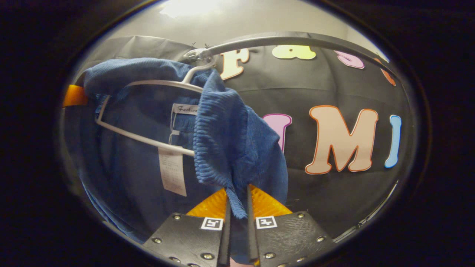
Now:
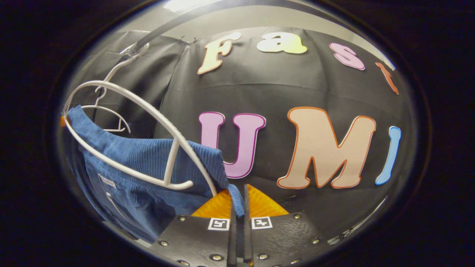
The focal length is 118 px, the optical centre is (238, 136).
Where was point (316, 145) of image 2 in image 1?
[333, 136]
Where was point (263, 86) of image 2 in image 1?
[285, 90]
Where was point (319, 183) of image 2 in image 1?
[339, 167]
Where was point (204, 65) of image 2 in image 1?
[225, 71]
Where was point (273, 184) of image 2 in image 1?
[301, 172]
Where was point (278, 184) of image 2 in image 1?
[306, 171]
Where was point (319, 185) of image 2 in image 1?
[339, 169]
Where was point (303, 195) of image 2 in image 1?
[327, 179]
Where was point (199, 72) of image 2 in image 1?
[222, 78]
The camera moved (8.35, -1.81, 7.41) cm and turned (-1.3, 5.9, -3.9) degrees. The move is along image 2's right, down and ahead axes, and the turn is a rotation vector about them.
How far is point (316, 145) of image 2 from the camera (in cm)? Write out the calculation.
In image 1: (333, 136)
Lens distortion: too large to triangulate
Depth ≈ 29.6 cm
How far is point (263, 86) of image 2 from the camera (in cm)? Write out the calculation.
In image 1: (285, 90)
Lens distortion: too large to triangulate
Depth ≈ 39.6 cm
